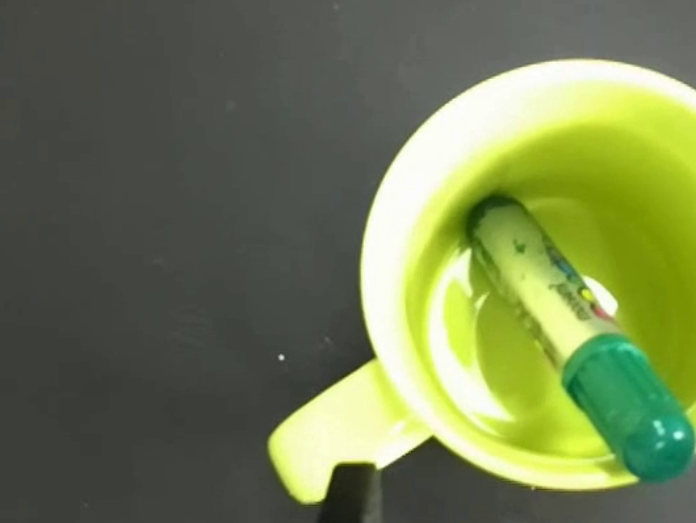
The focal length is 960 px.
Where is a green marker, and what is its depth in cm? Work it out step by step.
Pixel: (612, 384)
Edge pixels: (552, 359), (609, 316)
Apparent size = √((609 - 552)² + (359 - 316)²) = 71 px
True size ≈ 1.5 cm
Depth = focal length × true size / apparent size = 960 × 1.5 / 71 = 20.3 cm
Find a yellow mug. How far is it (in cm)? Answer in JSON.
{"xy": [590, 137], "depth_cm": 21.7}
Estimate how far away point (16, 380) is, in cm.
28.9
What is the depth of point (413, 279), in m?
0.235
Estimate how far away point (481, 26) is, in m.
0.291
